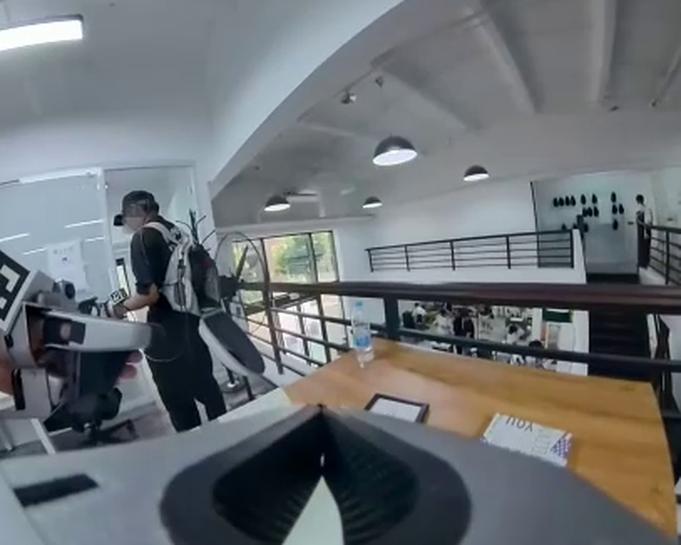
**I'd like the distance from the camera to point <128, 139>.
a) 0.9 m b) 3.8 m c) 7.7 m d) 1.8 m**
d

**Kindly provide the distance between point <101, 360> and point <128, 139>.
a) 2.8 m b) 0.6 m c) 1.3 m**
a

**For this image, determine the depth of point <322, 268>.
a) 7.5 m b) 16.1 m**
a

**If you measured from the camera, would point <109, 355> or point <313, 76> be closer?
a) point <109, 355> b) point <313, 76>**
a

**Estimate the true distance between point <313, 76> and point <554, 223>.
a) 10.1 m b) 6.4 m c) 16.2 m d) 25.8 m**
b

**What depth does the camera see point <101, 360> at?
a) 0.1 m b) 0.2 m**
b

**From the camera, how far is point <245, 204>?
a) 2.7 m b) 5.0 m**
b

